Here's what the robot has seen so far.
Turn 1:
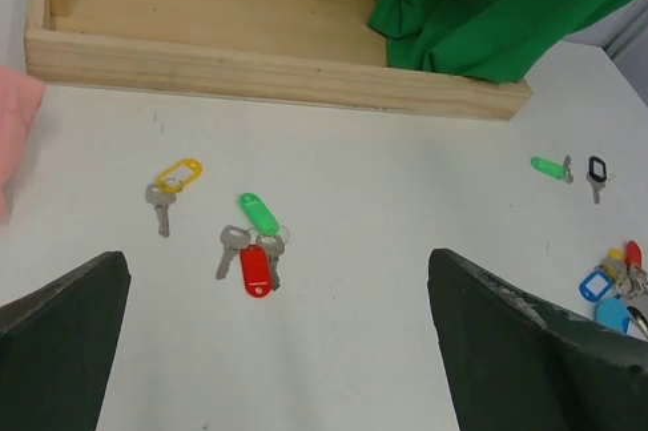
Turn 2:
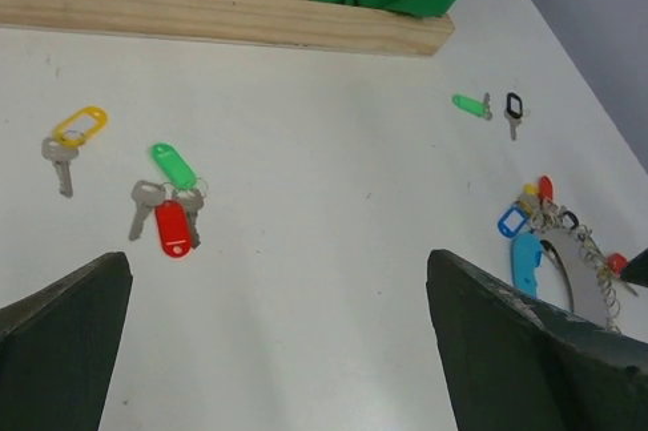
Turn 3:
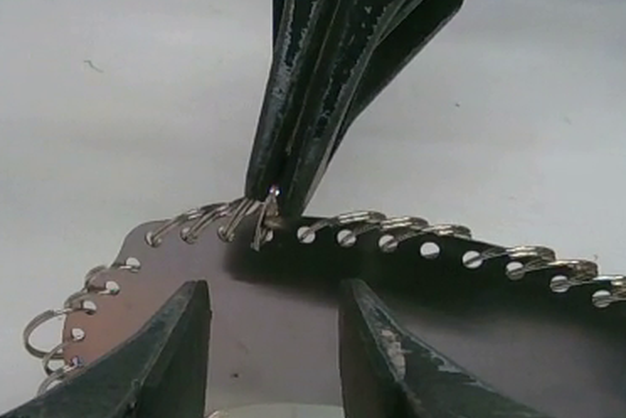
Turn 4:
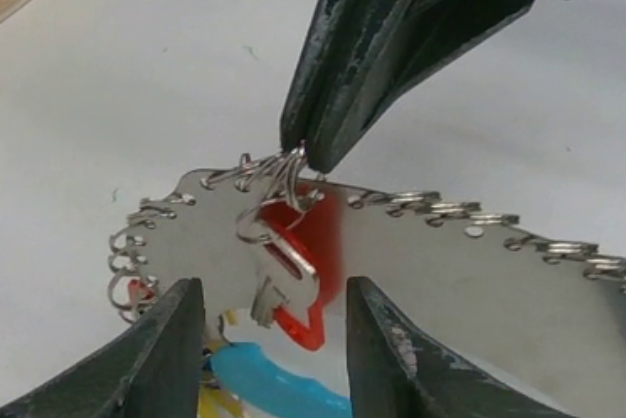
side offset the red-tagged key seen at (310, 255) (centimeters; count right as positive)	0.9
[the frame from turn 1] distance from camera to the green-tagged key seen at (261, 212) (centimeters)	46.4
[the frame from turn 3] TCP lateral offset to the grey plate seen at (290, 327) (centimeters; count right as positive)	0.4
